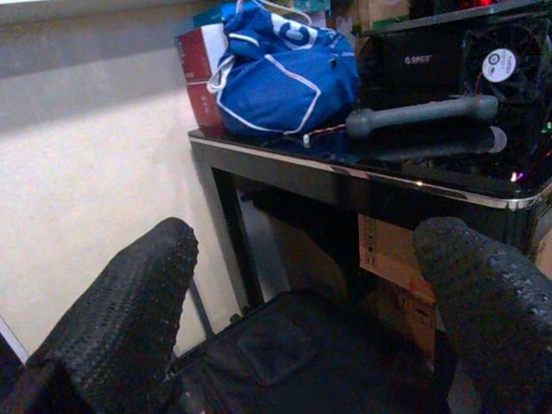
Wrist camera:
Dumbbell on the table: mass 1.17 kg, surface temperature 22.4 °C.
Depth ordering question: the spot at (195,241) in front of the spot at (180,20) relative to the camera? (Y/N) Answer: Y
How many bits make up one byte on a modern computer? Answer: Eight bits
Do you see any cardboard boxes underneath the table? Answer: Yes, there are cardboard boxes under the table.
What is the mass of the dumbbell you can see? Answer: 1.17 kg
For this photo, is the spot at (418,204) or the black suitcase at pixel (293,361) closer to the camera? Answer: the spot at (418,204)
Estimate how far from the lens the spot at (366,193) is. I need it in cm. Answer: 47.1 cm
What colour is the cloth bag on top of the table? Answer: The cloth bag is blue with white trim.
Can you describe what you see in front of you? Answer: I see a glossy black table holding a blue cloth bag, a grey dumbbell and some dark equipment with a fan, with cardboard boxes and a black fabric item below it.
Are the camera and the spot at (1,127) more than 50 cm apart? (Y/N) Answer: Y
